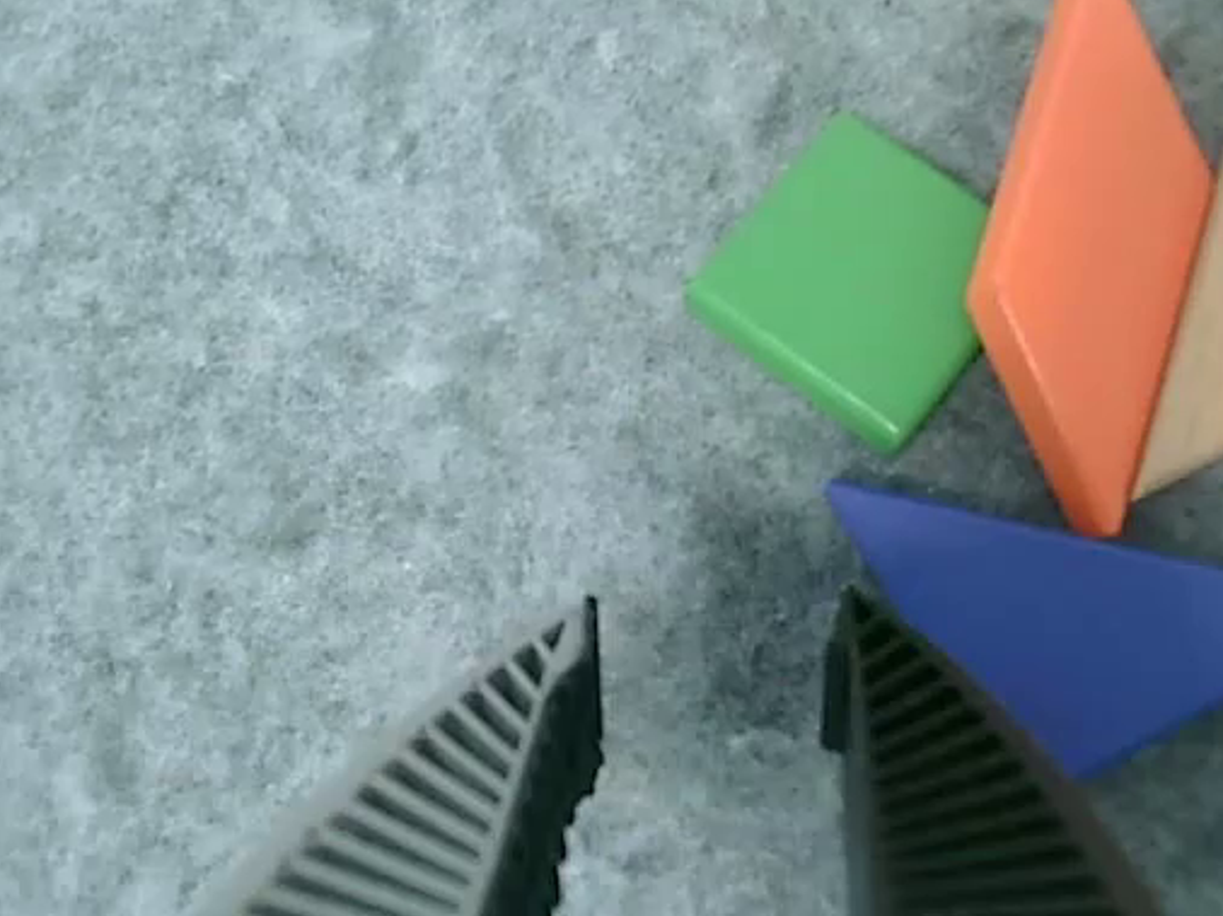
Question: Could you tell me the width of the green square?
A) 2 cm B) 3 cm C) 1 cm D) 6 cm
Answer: B) 3 cm

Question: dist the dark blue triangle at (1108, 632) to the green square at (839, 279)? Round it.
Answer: 5 cm.

